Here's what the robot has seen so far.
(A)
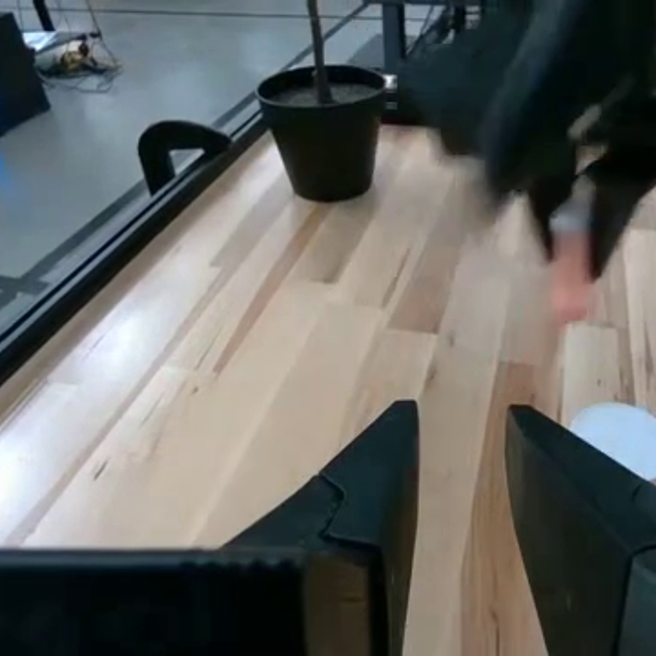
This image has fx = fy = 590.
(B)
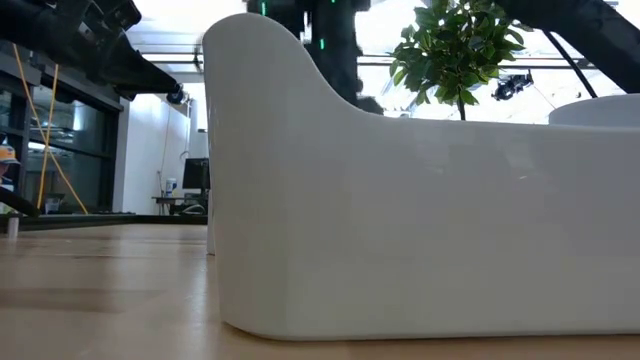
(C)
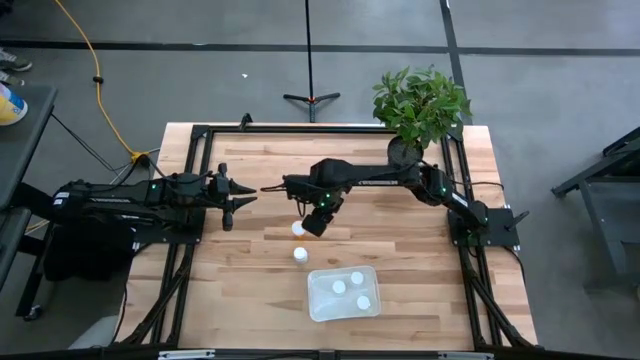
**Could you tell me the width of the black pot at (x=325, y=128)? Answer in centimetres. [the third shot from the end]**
Just about 9.6 centimetres.

